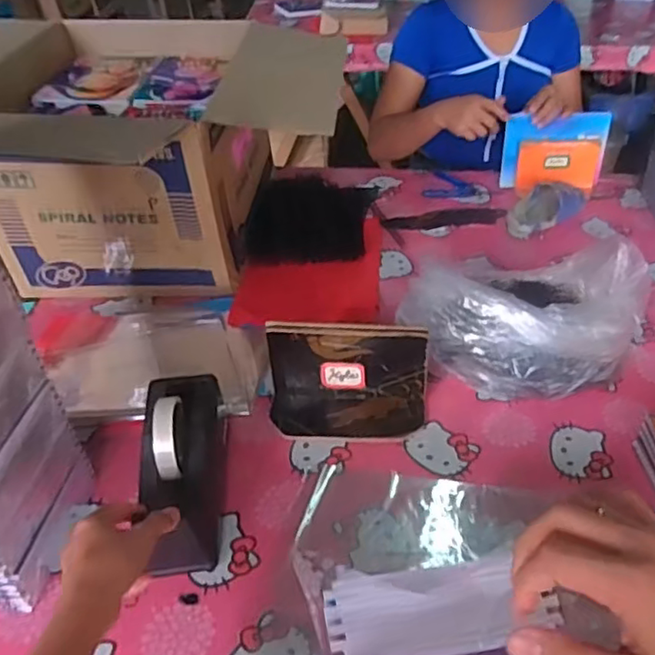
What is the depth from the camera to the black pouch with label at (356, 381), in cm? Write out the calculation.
Edge pixels: (271, 380), (426, 380)
Physical size across the line of sight ≈ 19.1 cm
Size in pixels = 426 - 271 = 155 px
Focal length ≈ 620 px
Depth = focal length * physical size / size in pixels = 620 * 19.1 / 155 = 76.4 cm
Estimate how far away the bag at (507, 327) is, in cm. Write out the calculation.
Edge pixels: (395, 318), (650, 283)
Physical size across the line of sight ≈ 36.0 cm
Size in pixels = sqrt((650 - 395)^2 + (318 - 283)^2) = 257 px
Depth = focal length * physical size / size in pixels = 620 * 36.0 / 257 = 86.8 cm
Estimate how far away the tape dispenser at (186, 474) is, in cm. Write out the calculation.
Edge pixels: (181, 377), (181, 573)
Physical size across the line of sight ≈ 21.2 cm
Size in pixels = 573 - 377 = 196 px
Depth = focal length * physical size / size in pixels = 620 * 21.2 / 196 = 67.1 cm
